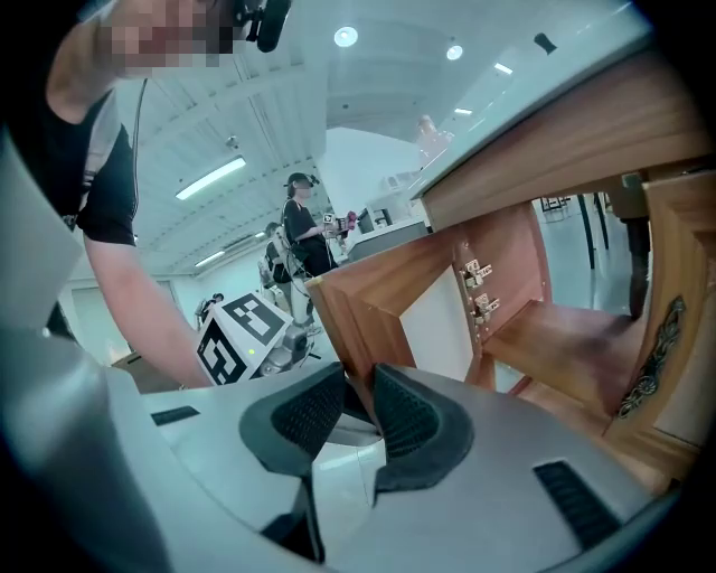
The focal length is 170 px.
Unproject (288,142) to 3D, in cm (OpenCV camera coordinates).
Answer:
(-116.6, -227.0, 222.2)

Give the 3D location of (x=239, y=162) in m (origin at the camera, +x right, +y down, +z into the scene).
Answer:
(-1.651, -1.631, 1.785)

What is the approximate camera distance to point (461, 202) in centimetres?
20.4

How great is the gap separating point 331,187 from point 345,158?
41.86 inches

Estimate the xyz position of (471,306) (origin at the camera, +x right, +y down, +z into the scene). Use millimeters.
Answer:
(221, 51, 293)

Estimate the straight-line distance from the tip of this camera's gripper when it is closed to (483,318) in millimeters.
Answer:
322

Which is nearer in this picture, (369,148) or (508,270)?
(508,270)

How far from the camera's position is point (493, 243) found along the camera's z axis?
30.7 centimetres

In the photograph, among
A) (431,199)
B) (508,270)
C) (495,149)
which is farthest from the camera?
(508,270)

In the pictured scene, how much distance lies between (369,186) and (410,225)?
10.074 feet

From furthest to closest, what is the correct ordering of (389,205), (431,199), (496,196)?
(389,205), (431,199), (496,196)

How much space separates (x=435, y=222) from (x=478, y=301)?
182 mm

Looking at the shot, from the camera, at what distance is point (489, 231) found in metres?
0.304

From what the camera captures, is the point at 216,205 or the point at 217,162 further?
the point at 216,205

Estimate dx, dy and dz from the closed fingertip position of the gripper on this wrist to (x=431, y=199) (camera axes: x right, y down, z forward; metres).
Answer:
(0.132, -0.191, 0.155)

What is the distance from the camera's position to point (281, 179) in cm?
303.2

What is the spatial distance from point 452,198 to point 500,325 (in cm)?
31.4

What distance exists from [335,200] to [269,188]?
5.551 ft

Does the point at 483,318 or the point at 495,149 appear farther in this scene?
the point at 483,318

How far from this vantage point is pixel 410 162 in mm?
3648

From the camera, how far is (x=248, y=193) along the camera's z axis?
9.864ft

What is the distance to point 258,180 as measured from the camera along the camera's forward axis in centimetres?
282.6

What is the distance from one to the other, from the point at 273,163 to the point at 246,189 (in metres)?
0.821

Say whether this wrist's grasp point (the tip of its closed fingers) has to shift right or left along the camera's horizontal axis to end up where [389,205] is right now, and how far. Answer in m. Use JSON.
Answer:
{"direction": "right", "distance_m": 0.326}

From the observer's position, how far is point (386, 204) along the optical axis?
1.623 metres

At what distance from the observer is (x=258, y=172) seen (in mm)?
2631
